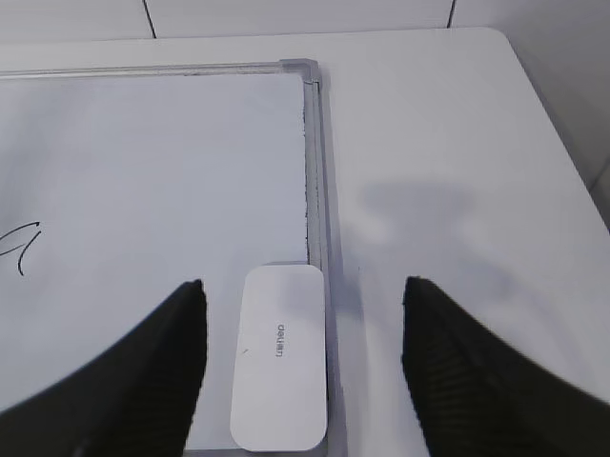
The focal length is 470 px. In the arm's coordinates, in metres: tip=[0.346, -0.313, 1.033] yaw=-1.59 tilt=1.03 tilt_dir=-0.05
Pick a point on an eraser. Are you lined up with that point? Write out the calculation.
Eraser: at (279, 371)
Where the gripper would land if lowered vertically: (279, 441)
Error right in the picture ≈ -0.001 m
Error up in the picture ≈ 0.041 m
Picture right, in the arm's axes = (cos(yaw), sin(yaw)) = (cos(-1.59), sin(-1.59)) = (-0.019, -1.000)
Picture up, in the arm's axes = (-sin(yaw), cos(yaw)) = (1.000, -0.019)
Move = error right · picture right + error up · picture up = -0.001 · (-0.019, -1.000) + 0.041 · (1.000, -0.019) = (0.041, 0.000) m
New position = tip + move = (0.346, -0.313) + (0.041, 0.000) = (0.387, -0.313) m
Length of the move = √(0.041² + 0.000²) = 0.041 m
Lined up (within 0.02 m)? 0.041 ≥ 0.02, so no
